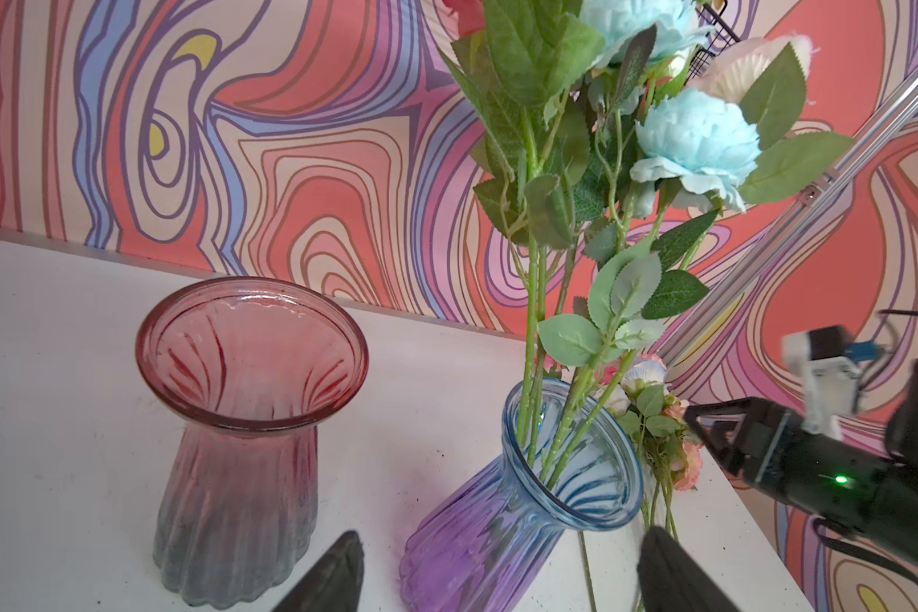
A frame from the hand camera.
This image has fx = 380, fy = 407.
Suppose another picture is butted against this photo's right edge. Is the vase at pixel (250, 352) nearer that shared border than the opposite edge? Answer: no
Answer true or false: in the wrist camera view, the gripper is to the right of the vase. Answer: true
